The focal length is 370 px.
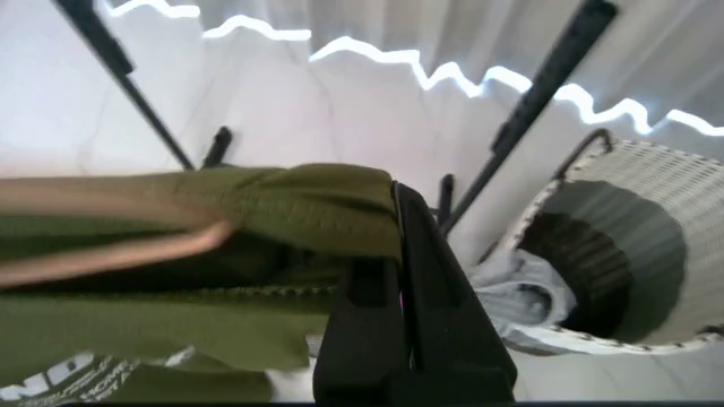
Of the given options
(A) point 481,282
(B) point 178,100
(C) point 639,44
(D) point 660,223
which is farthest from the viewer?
(B) point 178,100

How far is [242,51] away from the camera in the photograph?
1.342 m

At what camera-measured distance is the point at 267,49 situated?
1350 millimetres

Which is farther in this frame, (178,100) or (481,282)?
(178,100)

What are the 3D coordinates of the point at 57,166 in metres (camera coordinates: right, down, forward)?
(-0.939, -0.116, 1.127)

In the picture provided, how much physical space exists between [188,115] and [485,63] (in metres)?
1.011

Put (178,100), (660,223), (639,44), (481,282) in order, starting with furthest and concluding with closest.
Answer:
(178,100)
(639,44)
(660,223)
(481,282)

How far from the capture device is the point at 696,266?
27.33 inches

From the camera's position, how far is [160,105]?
4.040 feet

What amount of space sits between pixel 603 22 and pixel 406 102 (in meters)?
0.898

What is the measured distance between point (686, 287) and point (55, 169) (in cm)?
162.4

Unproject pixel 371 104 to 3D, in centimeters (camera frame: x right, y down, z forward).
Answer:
(4.0, -34.2, 126.6)

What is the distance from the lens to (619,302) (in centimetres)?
85.5

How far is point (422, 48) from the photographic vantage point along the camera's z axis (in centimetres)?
126.8

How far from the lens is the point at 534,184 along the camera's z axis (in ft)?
3.806

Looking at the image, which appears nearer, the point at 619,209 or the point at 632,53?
the point at 619,209

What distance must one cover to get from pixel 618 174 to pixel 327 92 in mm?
896

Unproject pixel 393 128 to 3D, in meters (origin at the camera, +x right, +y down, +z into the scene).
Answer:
(0.110, -0.253, 1.229)

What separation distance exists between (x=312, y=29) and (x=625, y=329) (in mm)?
1239

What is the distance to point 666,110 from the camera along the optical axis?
1.238 metres

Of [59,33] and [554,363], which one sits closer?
[554,363]

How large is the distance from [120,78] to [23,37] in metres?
1.062

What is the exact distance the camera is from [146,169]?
1.133 metres
